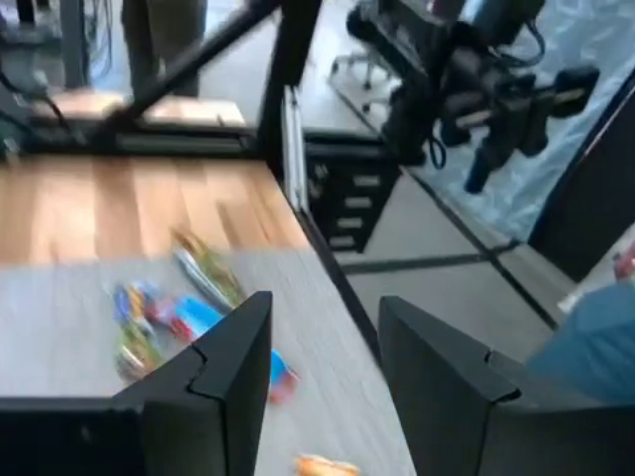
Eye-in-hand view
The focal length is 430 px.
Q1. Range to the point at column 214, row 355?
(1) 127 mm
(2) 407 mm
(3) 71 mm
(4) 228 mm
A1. (3) 71 mm

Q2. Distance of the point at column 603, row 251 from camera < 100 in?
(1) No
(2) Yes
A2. (2) Yes

